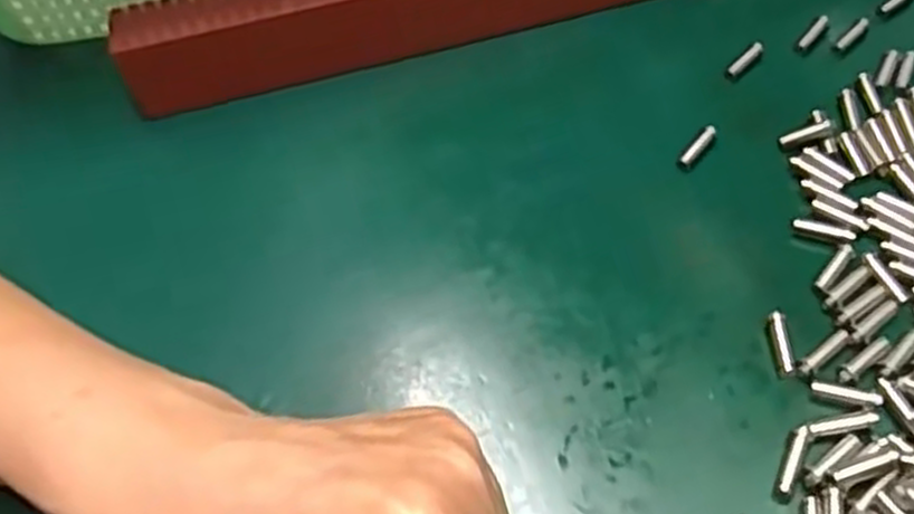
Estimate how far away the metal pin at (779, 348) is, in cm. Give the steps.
Opposite edges: (773, 311), (787, 378)
True span: about 2.2 cm
Span in the image = sqrt((787 - 773)^2 + (378 - 311)^2) = 68 px
Focal length: about 880 px
Depth = focal length * true span / span in the image = 880 * 2.2 / 68 = 28.5 cm
